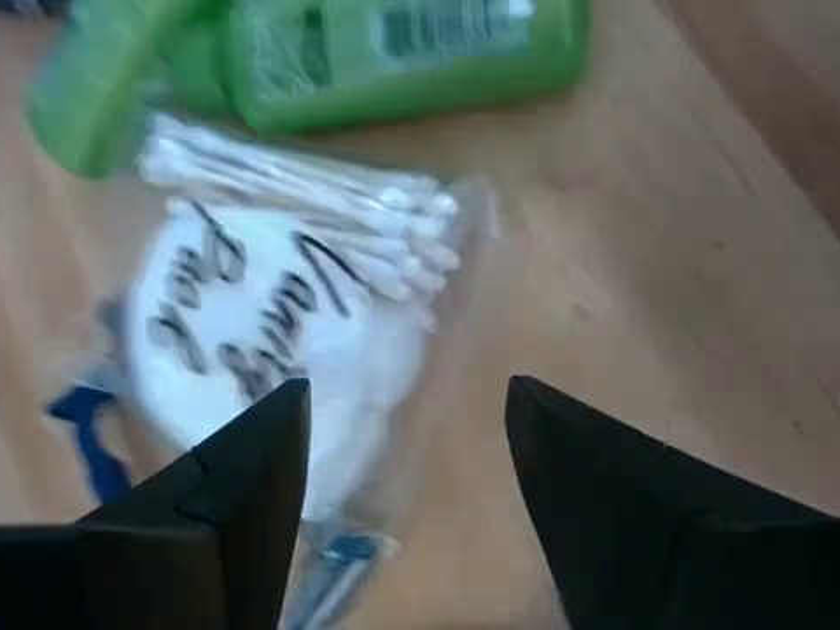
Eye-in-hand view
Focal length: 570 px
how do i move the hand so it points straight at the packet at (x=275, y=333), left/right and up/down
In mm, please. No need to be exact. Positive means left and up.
(+32, +4)
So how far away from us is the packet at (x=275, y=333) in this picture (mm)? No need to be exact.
135
